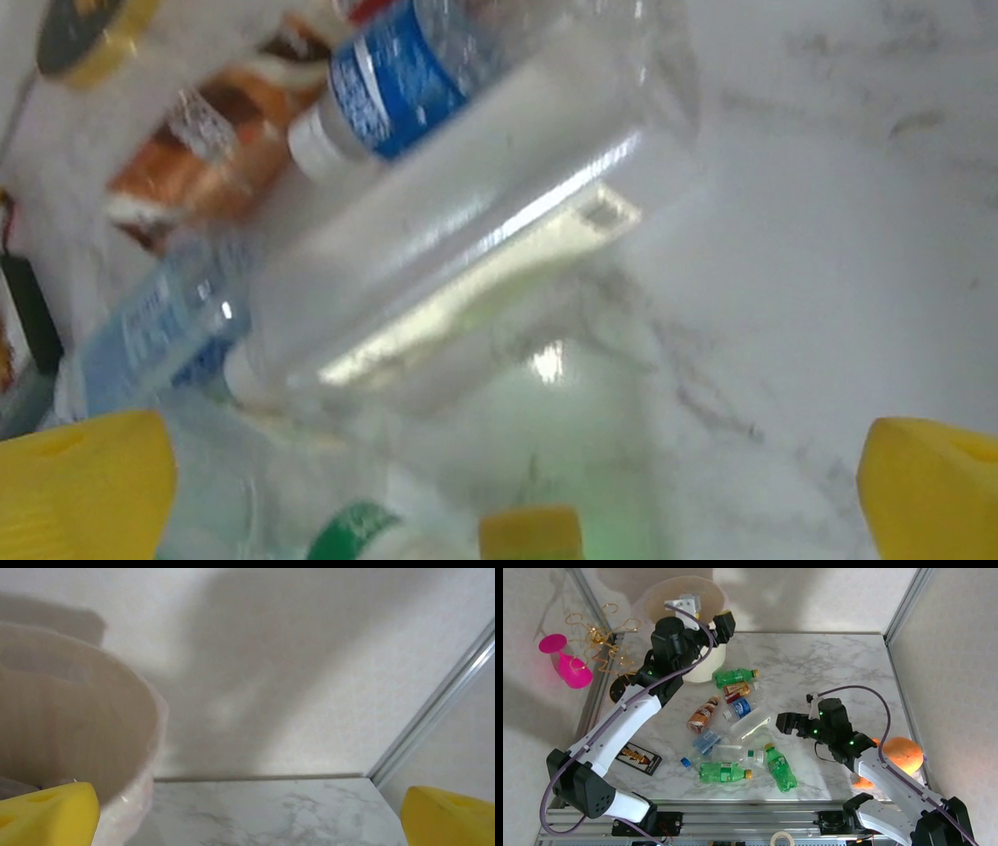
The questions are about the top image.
<question>Approach-axis distance from fingertips to the yellow-capped green bottle at (531, 550), please. Tell me briefly.</question>
<answer>64 millimeters along the approach axis.</answer>
<question>What two moves in the plane perpendicular to the gripper's axis would put the TCP in line with the yellow-capped green bottle at (531, 550)? Answer in a sentence.</question>
<answer>Translate 4 millimeters to the right and 102 millimeters down.</answer>
